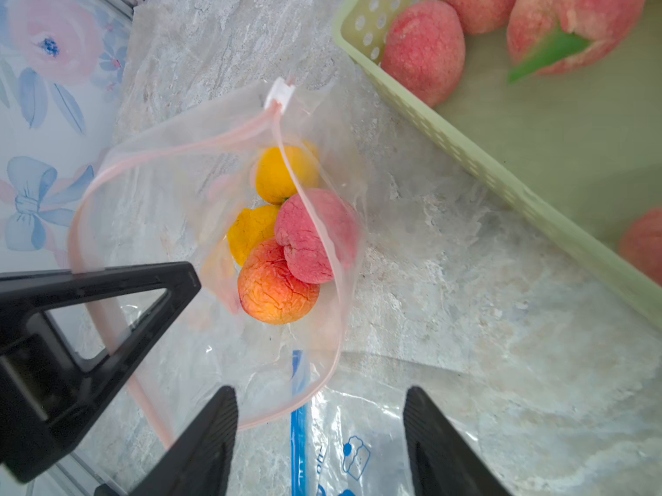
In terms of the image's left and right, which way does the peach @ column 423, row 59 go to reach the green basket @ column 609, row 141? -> right
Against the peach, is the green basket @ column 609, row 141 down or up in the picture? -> down
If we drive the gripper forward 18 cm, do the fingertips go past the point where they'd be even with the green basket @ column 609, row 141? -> yes
